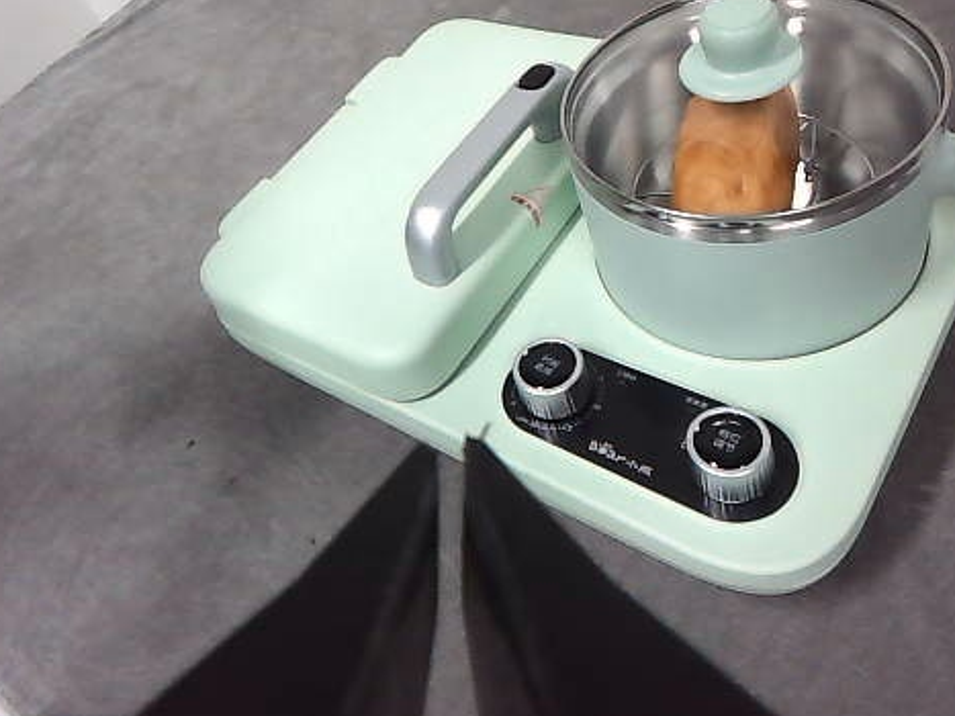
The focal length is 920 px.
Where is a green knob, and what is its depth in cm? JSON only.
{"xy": [745, 56], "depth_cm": 36.7}
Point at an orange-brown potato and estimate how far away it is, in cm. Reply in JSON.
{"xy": [737, 152], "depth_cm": 38.5}
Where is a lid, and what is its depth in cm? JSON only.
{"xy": [309, 281], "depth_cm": 47.8}
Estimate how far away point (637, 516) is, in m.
0.378
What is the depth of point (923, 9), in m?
0.617
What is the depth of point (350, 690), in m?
0.070
